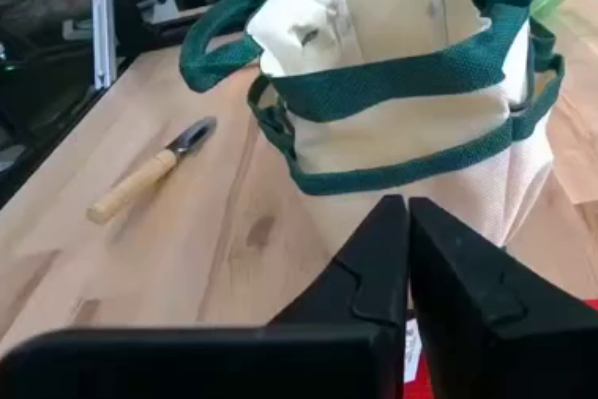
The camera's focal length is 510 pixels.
How much do the fingers need to go left or right to get in line with the wooden tool handle, in centimeters?

18.3 cm to the left, roughly.

Tell me how much farther the gripper must advance to line up with the bag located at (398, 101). (Unit: centimeters)

9.2 cm from the fingertips.

Estimate the camera's range to the wooden tool handle. (Unit: centimeters)

Roughly 42.7 cm from the viewpoint.

